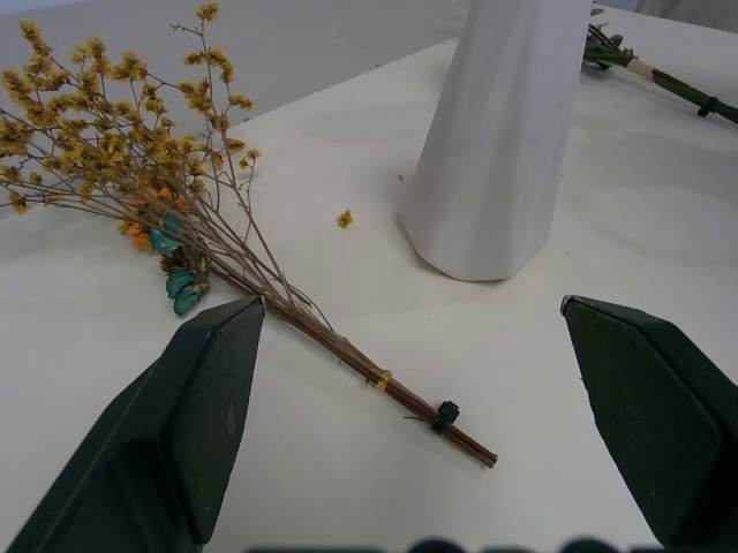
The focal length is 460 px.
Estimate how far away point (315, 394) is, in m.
0.197
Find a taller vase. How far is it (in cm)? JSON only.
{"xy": [477, 207], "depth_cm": 21.2}
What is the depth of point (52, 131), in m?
0.235
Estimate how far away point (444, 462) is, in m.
0.178
